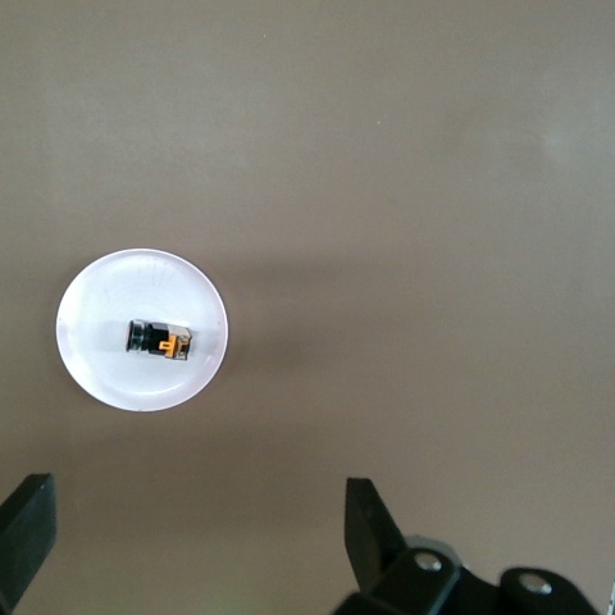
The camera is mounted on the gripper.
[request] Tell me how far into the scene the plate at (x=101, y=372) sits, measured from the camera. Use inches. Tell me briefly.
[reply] The depth of the plate at (x=101, y=372) is 22.2 inches.
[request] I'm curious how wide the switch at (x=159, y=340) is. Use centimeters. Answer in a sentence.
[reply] A gripper closing on the switch at (x=159, y=340) needs an opening of about 3.3 centimeters.
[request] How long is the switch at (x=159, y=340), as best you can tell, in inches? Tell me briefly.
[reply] End to end, the switch at (x=159, y=340) spans about 2.5 inches.
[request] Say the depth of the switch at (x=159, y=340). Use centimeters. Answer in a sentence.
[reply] In camera coordinates, the switch at (x=159, y=340) has a depth of 52.6 centimeters.
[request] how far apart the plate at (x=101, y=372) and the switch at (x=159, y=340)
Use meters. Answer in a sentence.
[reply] The direct distance between the plate at (x=101, y=372) and the switch at (x=159, y=340) works out to 0.090 meters.
